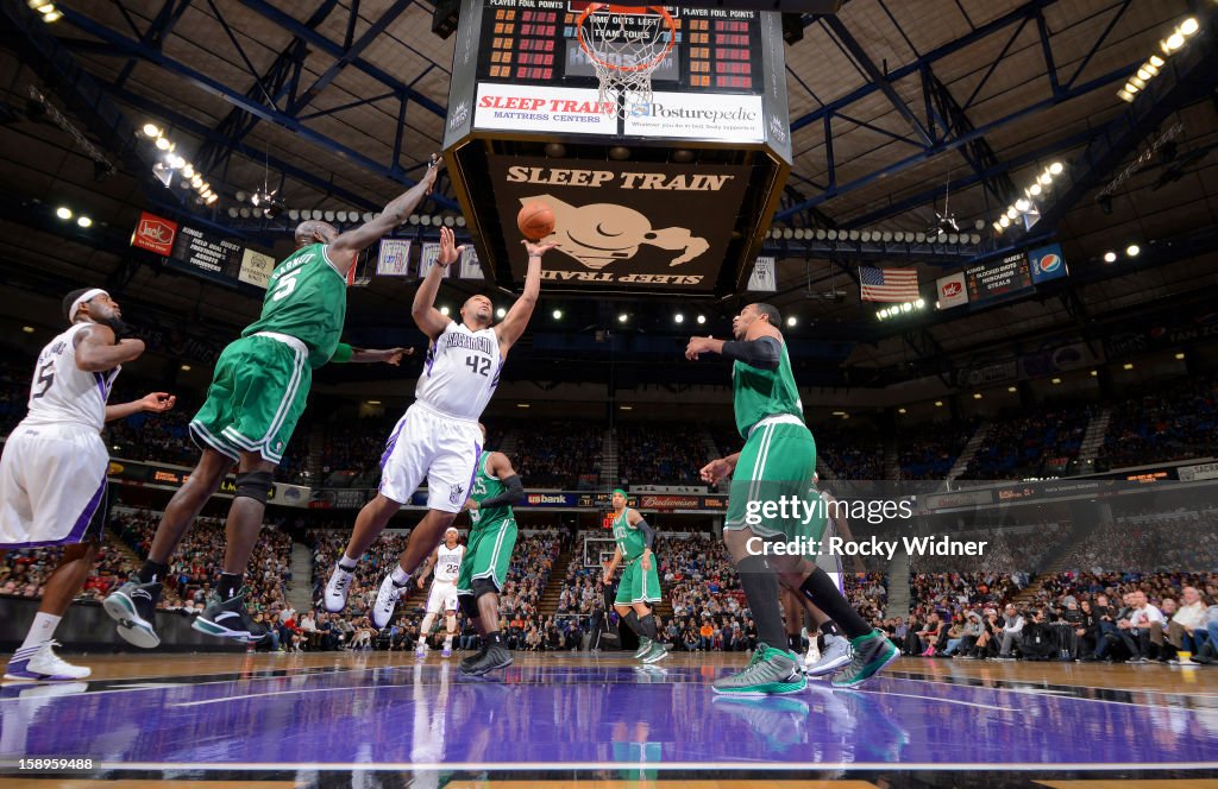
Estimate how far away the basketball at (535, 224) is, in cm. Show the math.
Edge pixels: (535, 201), (535, 242)
Physical size ≈ 26.2 cm
Apparent size = 242 − 201 = 41 px
Focal length ≈ 710 px
Depth = focal length × physical size ÷ apparent size = 710 × 26.2 ÷ 41 = 453.7 cm
